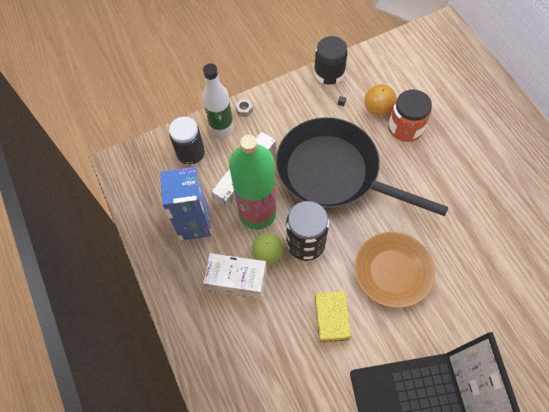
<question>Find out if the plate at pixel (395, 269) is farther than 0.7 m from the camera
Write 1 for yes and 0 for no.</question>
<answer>1</answer>
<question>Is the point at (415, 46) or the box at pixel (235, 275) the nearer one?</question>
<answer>box at pixel (235, 275)</answer>
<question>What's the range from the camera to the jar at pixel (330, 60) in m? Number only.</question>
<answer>1.32</answer>
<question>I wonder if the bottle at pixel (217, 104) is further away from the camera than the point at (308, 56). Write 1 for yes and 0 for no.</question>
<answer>0</answer>
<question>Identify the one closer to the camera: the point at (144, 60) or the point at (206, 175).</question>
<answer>point at (206, 175)</answer>
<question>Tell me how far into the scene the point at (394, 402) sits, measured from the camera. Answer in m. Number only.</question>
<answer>1.06</answer>
